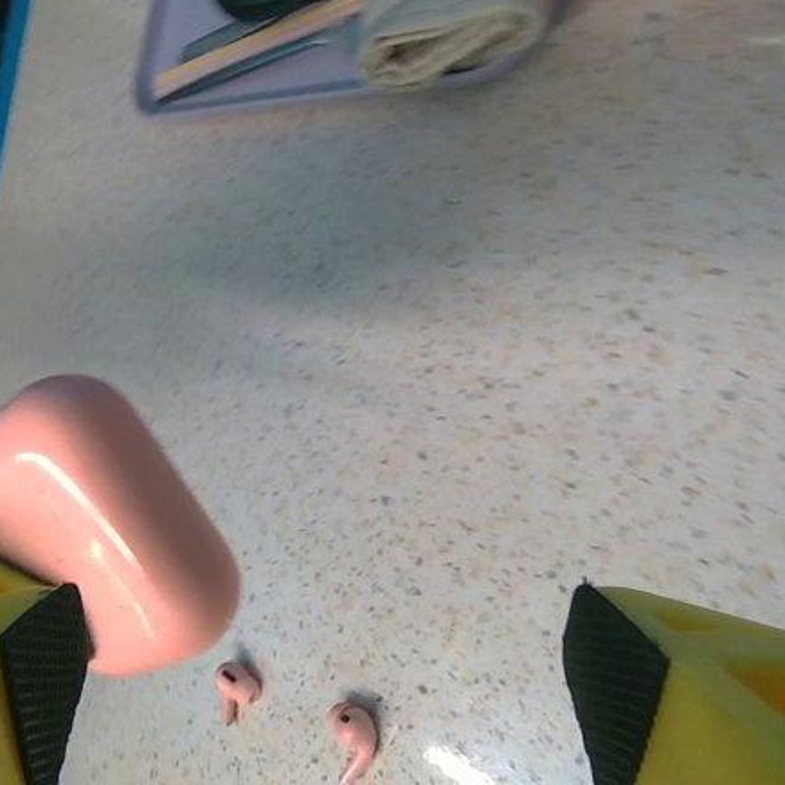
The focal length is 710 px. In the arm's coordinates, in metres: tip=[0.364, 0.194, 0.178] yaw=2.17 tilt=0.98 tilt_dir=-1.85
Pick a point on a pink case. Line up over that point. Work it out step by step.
Pink case: at (96, 517)
Going straight down, the gripper lands at: (705, 564)
Gap right in the image ≈ -0.045 m
Gap up in the image ≈ 0.014 m
Image right, in the arm's axes = (cos(yaw), sin(yaw)) = (cos(2.17), sin(2.17)) = (-0.564, 0.826)
Image up, in the arm's axes = (-sin(yaw), cos(yaw)) = (-0.826, -0.564)
Move = gap right × image right + gap up × image up = -0.045 × (-0.564, 0.826) + 0.014 × (-0.826, -0.564) = (0.014, -0.045) m
Goal = tip + move = (0.364, 0.194) + (0.014, -0.045) = (0.378, 0.149) m
Length of the move = √(0.014² + (-0.045)²) = 0.047 m
Lined up before the move (within 0.02 m)? 0.047 ≥ 0.02, so no
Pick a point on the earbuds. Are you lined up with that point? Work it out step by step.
Earbuds: at (234, 690)
Going straight down, the gripper lands at: (705, 564)
Gap right in the image ≈ -0.208 m
Gap up in the image ≈ -0.063 m
Image right, in the arm's axes = (cos(yaw), sin(yaw)) = (cos(2.17), sin(2.17)) = (-0.564, 0.826)
Image up, in the arm's axes = (-sin(yaw), cos(yaw)) = (-0.826, -0.564)
Move = gap right × image right + gap up × image up = -0.208 × (-0.564, 0.826) + (-0.063) × (-0.826, -0.564) = (0.169, -0.136) m
Goal = tip + move = (0.364, 0.194) + (0.169, -0.136) = (0.533, 0.058) m
Length of the move = √(0.169² + (-0.136)²) = 0.217 m
Lined up (within 0.02 m)? 0.217 ≥ 0.02, so no
